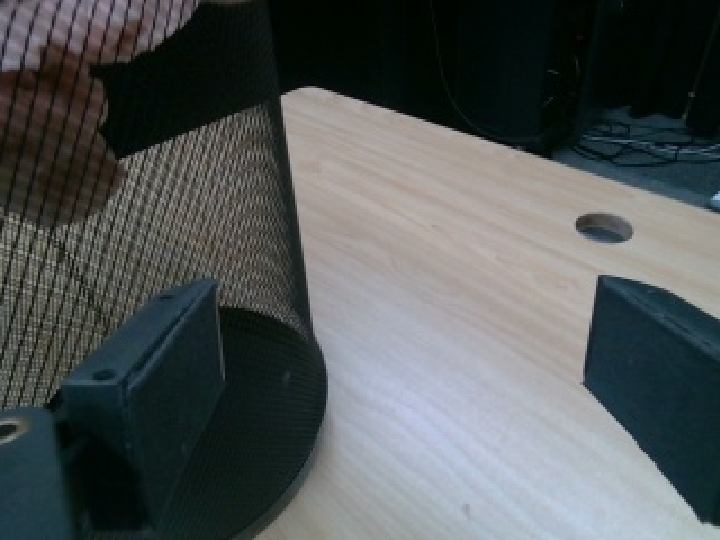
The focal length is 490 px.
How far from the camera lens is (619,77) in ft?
6.535

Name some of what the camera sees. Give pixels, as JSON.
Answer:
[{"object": "mesh bin", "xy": [84, 259]}]

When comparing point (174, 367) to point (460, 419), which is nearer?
point (174, 367)

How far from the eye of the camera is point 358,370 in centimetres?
35.2

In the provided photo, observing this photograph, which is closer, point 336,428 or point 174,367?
point 174,367

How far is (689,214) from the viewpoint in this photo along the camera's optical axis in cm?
45.9

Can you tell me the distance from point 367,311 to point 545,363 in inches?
5.44

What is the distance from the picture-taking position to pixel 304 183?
0.562 meters

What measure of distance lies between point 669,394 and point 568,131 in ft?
6.404

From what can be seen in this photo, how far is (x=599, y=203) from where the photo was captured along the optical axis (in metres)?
0.484

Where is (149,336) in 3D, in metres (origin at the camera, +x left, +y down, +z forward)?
(0.030, 0.010, 0.070)

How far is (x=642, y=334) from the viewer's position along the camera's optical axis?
0.077 metres

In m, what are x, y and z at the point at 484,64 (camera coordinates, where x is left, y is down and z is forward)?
(-0.418, -0.688, 1.632)

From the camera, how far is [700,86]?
1.826 meters

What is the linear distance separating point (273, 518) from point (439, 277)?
0.753 feet

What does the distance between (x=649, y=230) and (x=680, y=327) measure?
43.5cm

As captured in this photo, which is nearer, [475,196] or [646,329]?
[646,329]

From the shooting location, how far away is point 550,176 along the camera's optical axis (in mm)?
530
